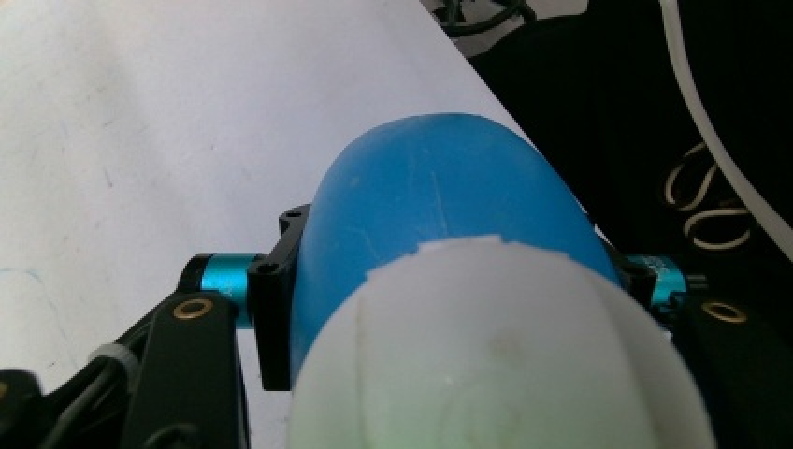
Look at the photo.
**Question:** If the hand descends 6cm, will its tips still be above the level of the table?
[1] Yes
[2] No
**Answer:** [1] Yes

